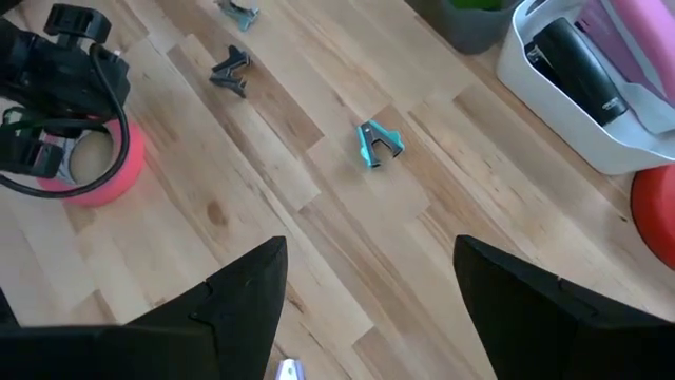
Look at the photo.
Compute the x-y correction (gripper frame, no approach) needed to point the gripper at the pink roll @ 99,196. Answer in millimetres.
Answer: Shift 293 millimetres left and 88 millimetres down.
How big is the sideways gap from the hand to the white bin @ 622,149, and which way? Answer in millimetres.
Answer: Around 240 millimetres right.
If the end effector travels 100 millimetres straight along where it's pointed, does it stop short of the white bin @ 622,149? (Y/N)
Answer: Y
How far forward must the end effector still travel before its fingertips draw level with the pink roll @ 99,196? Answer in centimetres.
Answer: Estimated 26.7 centimetres.
